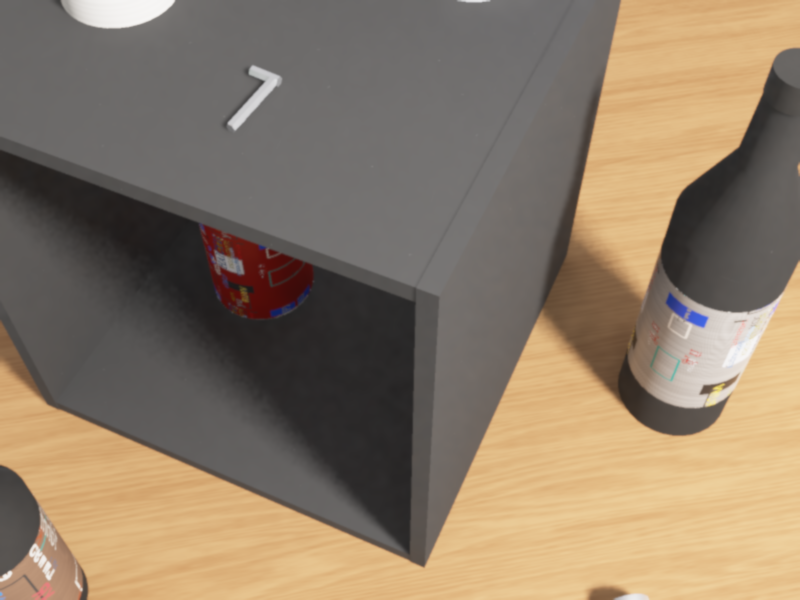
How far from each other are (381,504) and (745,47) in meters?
0.560

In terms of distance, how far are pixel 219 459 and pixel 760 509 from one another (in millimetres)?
362

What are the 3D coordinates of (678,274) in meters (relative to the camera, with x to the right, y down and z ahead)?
(0.161, -0.015, 0.604)

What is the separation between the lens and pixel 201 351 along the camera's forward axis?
0.752 m

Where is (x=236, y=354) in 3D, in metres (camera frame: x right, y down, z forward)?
(-0.117, 0.039, 0.751)

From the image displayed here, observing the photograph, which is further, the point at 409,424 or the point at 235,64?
the point at 409,424

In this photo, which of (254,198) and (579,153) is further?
(579,153)

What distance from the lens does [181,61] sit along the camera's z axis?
19.98 inches

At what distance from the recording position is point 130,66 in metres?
0.505

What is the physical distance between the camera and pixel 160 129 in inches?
18.93

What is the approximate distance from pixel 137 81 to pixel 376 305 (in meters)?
0.316

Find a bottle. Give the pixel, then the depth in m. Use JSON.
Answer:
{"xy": [720, 270], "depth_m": 0.576}

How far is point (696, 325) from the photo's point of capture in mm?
620

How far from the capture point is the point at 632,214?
0.840 m

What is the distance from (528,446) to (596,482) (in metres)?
0.052

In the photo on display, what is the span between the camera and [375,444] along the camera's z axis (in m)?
0.709

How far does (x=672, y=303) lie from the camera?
2.045ft

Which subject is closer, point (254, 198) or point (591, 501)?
point (254, 198)
